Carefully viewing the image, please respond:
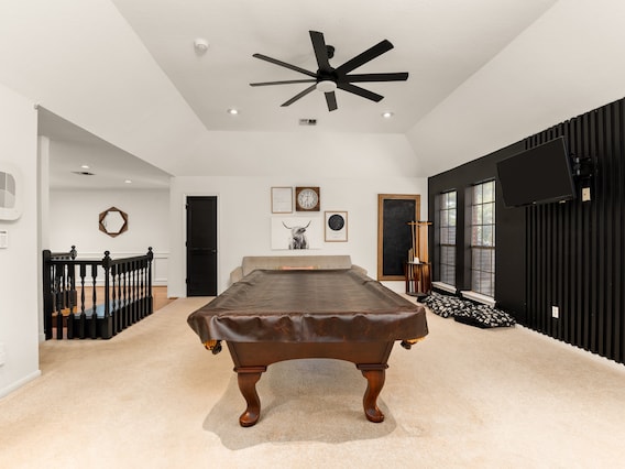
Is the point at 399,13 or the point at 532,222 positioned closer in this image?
the point at 399,13

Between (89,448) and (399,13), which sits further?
(399,13)

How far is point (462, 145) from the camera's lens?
4994 millimetres

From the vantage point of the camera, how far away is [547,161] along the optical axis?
3.26 metres

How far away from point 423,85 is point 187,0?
2.73m

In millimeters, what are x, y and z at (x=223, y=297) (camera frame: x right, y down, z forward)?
(-580, 415, 2088)

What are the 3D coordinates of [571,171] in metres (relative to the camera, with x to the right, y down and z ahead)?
(2.46, -0.60, 3.08)

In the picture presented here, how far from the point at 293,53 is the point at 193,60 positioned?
1042 mm

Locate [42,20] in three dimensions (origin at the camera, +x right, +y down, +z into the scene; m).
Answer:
(-1.87, -1.48, 2.19)

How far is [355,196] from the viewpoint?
6435mm

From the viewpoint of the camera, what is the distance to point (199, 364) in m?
2.95

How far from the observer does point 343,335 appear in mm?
1701

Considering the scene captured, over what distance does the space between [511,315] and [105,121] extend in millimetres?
5485

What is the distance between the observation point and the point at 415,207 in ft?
21.5

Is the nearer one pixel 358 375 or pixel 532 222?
pixel 358 375

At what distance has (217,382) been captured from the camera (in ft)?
8.45

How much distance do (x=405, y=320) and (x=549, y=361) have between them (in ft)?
7.51

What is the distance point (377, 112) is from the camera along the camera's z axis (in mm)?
4765

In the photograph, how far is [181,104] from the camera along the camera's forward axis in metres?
4.27

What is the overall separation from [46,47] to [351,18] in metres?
2.37

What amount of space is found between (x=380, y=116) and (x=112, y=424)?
15.6 ft

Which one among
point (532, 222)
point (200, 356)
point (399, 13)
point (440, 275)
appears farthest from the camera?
point (440, 275)

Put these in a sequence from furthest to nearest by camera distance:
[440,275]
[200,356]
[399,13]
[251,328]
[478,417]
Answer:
[440,275] > [200,356] > [399,13] > [478,417] > [251,328]
